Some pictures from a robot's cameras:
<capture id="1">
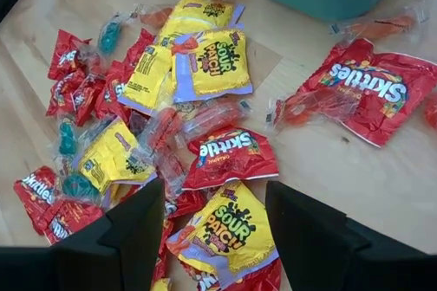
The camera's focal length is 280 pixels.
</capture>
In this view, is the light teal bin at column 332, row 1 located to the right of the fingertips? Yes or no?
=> yes
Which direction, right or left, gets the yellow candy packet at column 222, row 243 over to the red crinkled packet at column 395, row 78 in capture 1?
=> right
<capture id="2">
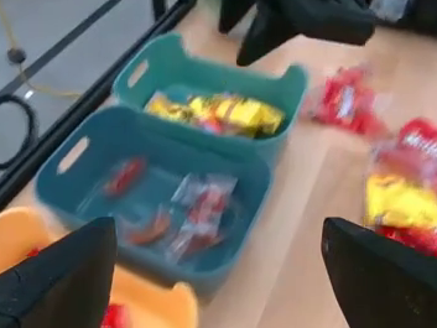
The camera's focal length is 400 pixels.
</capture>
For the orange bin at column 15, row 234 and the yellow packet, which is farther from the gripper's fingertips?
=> the yellow packet
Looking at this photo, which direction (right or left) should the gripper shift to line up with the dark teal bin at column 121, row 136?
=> left
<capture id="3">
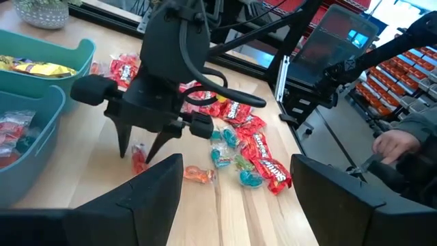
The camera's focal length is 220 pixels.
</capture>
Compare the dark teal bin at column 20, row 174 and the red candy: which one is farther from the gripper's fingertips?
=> the red candy
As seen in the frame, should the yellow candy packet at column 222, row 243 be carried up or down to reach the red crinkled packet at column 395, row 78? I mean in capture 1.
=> up
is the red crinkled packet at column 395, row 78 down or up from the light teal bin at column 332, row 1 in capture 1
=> down
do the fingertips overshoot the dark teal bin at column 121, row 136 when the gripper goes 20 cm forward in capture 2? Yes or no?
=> no
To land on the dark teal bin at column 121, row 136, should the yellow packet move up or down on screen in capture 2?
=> up
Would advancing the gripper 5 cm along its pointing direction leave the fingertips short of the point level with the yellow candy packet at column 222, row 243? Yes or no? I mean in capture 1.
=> yes
